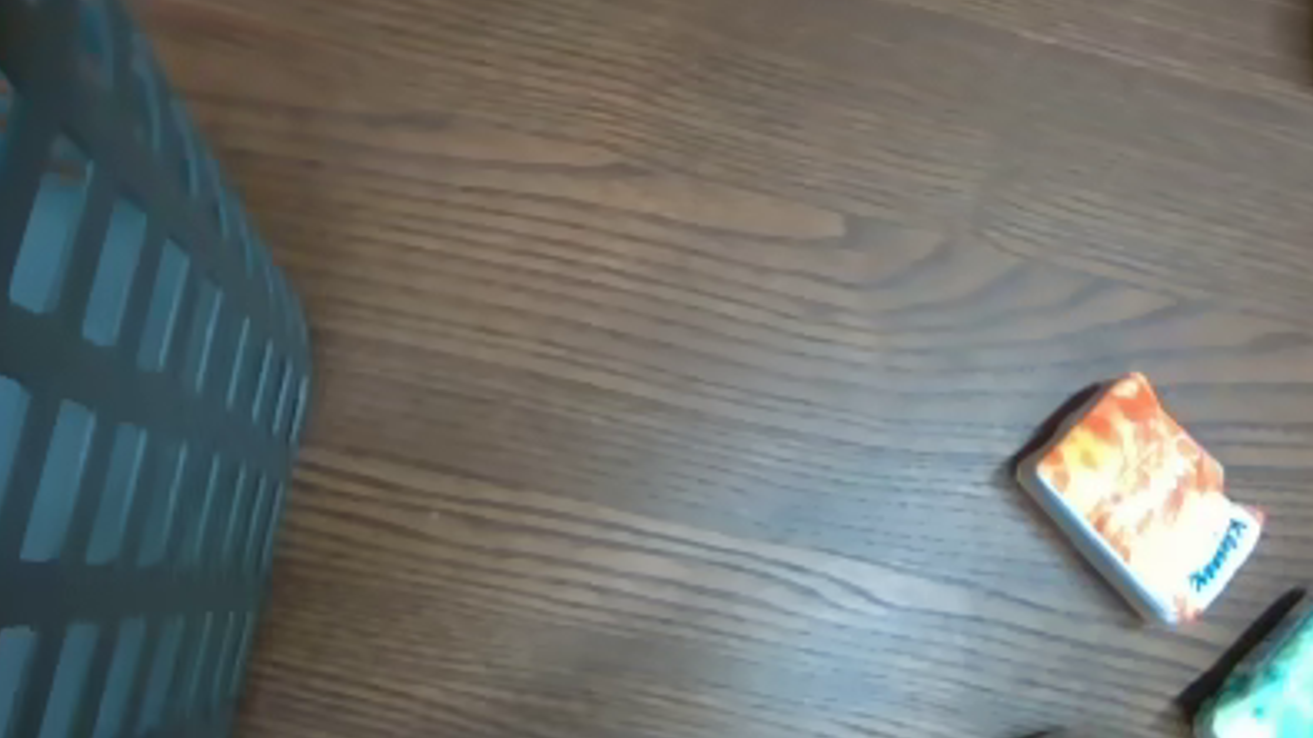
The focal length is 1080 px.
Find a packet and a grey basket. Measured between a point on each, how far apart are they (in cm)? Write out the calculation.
Packet: at (1125, 483), depth ≈ 36.5 cm
Grey basket: at (24, 340), depth ≈ 15.5 cm
Difference in the image plane ≈ 22.3 cm
Depth difference = 36.5 − 15.5 = 21.0 cm
Distance = √(difference in the image plane² + depth difference²) = √(22.3² + 21.0²) = 30.6 cm
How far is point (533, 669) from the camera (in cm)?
35.8
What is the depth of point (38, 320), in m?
0.159
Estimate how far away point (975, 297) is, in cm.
39.9
